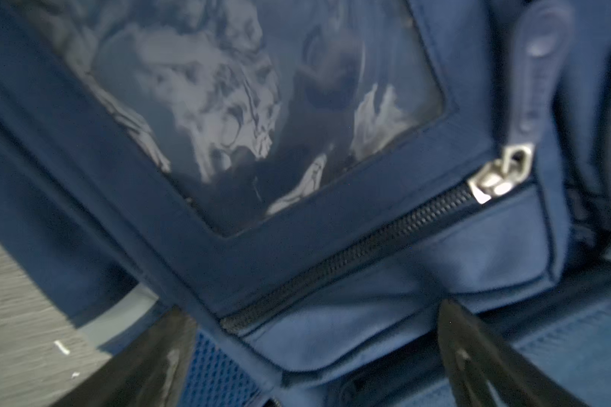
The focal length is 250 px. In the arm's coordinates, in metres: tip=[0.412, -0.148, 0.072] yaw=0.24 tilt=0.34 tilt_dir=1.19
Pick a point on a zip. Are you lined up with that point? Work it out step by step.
Zip: at (543, 29)
Going straight down, the gripper lands at: (303, 304)
Offset right in the picture ≈ 0.055 m
Offset up in the picture ≈ 0.090 m
Picture right, in the arm's axes = (cos(yaw), sin(yaw)) = (cos(0.24), sin(0.24)) = (0.971, 0.238)
Picture up, in the arm's axes = (-sin(yaw), cos(yaw)) = (-0.238, 0.971)
Move = offset right × picture right + offset up × picture up = 0.055 × (0.971, 0.238) + 0.090 × (-0.238, 0.971) = (0.032, 0.100) m
New position = tip + move = (0.412, -0.148) + (0.032, 0.100) = (0.444, -0.048) m
Distance to move = √(0.032² + 0.100²) = 0.105 m
Lined up (within 0.02 m)? 0.105 ≥ 0.02, so no
